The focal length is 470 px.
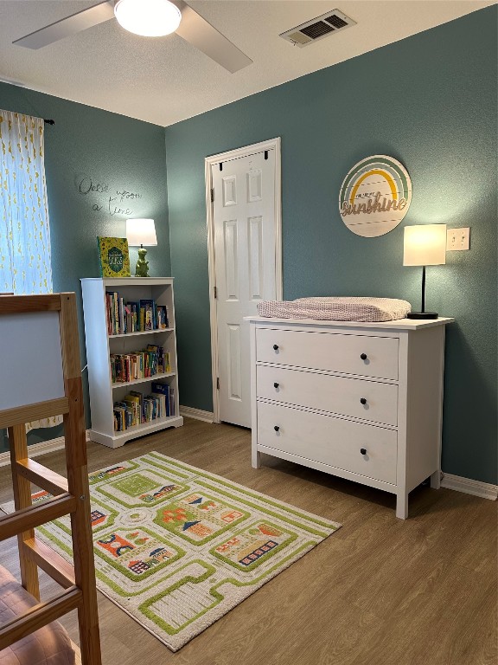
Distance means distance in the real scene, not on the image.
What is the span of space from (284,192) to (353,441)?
1821 mm

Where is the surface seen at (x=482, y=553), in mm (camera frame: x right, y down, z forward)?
(1026, 969, 2049)

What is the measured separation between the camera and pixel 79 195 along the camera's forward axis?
358 centimetres

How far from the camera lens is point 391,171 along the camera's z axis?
2773 millimetres

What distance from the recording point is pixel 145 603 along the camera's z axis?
179cm

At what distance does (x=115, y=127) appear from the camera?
3795 mm

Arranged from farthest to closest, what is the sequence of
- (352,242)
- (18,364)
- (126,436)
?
(126,436)
(352,242)
(18,364)

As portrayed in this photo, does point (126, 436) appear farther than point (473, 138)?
Yes

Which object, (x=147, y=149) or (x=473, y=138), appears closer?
(x=473, y=138)

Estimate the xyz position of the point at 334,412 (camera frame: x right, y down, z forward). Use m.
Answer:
(0.47, 0.44, 2.56)

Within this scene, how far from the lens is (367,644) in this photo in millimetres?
1573

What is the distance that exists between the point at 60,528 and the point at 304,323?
1667 millimetres

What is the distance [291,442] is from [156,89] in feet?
8.48

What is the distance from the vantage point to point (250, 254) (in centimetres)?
363

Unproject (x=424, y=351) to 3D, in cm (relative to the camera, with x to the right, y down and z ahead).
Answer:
(91, 10, 240)

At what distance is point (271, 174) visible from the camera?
342 centimetres

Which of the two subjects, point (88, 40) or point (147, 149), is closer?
point (88, 40)

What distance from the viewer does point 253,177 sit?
3531 millimetres

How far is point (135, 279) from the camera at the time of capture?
3551mm

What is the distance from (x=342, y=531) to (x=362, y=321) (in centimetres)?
103

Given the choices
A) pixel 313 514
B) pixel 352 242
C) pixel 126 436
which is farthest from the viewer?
pixel 126 436

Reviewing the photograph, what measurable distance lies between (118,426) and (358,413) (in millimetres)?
1958

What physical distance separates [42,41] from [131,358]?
2.20 m
